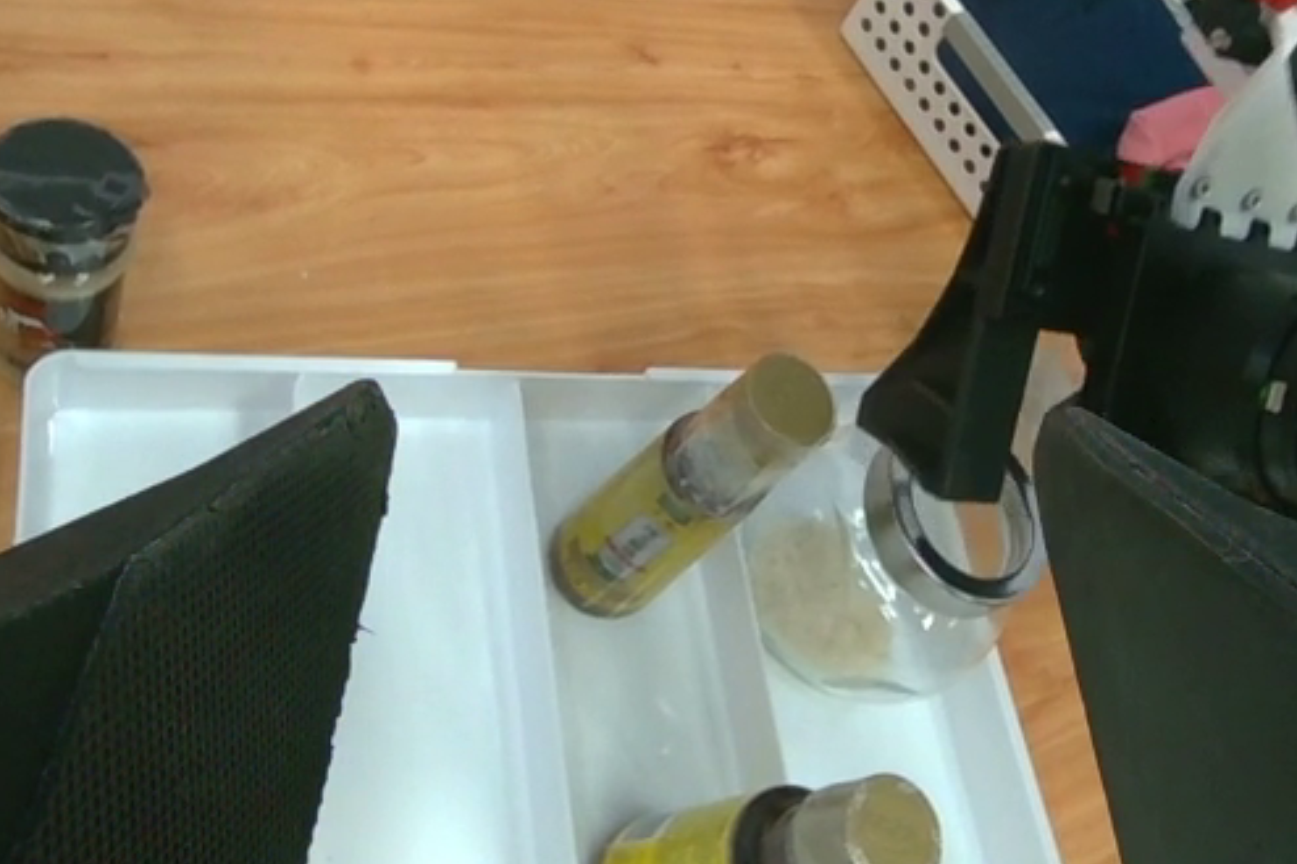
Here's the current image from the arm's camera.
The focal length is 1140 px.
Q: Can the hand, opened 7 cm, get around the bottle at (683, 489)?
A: Yes
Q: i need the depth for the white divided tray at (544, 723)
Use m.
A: About 0.381 m.
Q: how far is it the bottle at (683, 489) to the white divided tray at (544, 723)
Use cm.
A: ~10.5 cm
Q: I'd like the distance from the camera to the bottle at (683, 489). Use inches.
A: Looks like 13.6 in.
